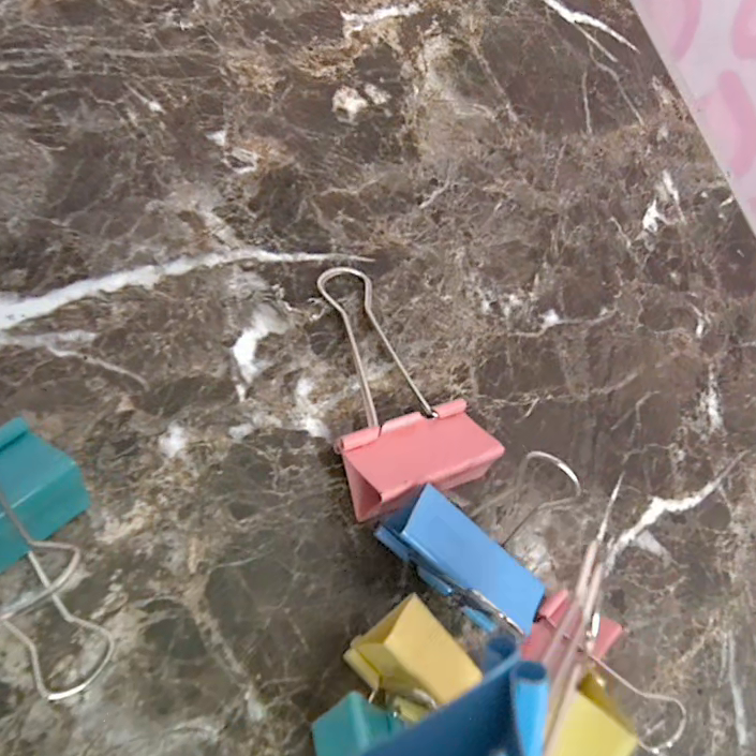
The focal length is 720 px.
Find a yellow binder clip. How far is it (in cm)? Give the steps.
Position in the image: (402, 657)
Opposite edges: (383, 690), (449, 633)
Size in pixels = √((449 - 383)² + (690 - 633)²) = 87 px
True size ≈ 2.4 cm
Distance from the camera = focal length × true size / size in pixels = 720 × 2.4 / 87 = 19.9 cm
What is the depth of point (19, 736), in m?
0.172
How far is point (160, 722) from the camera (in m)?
0.187
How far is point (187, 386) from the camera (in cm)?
21.4
